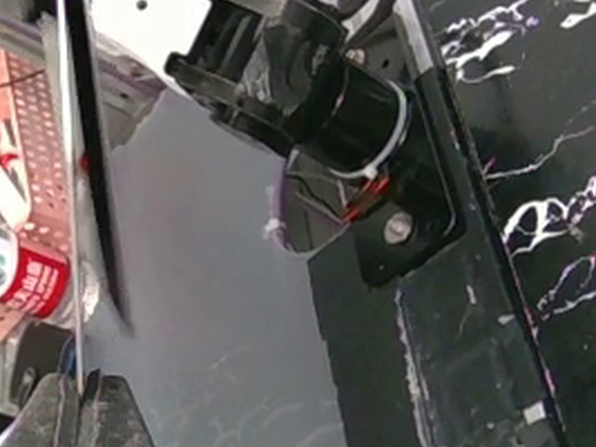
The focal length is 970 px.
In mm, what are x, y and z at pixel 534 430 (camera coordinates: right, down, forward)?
(106, 96, 465)

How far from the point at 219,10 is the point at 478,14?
16.5cm

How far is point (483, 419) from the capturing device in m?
0.489

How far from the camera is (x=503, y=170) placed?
0.542m

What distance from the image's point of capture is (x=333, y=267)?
616 mm

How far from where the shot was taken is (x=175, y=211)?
79.5 cm

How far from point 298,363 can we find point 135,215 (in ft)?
0.979

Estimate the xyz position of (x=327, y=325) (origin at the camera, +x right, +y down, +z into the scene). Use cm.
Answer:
(1.5, 6.2, 59.9)

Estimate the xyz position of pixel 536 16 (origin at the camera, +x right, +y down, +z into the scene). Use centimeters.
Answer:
(12.8, -11.3, 57.1)

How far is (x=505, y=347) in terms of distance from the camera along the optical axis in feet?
1.630

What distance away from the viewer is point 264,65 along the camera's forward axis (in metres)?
0.528

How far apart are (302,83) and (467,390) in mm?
182

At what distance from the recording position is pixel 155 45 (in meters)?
0.537

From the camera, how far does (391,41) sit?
0.659 metres

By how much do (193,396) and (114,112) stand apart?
0.373m

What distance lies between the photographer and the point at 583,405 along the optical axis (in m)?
0.448

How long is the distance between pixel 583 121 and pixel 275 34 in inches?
6.36
